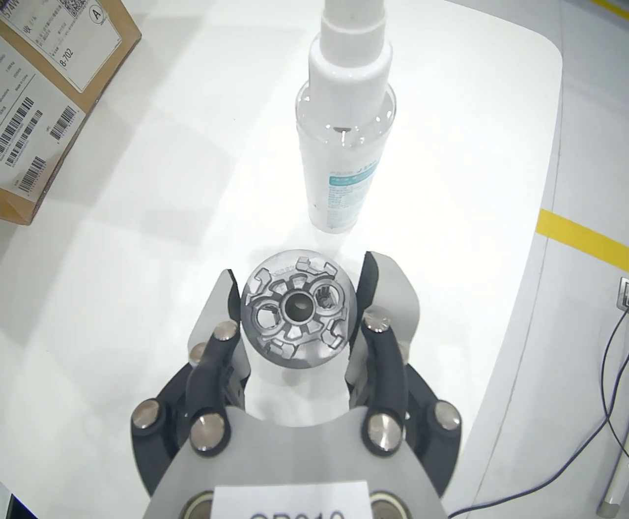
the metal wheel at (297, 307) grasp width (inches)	2.1
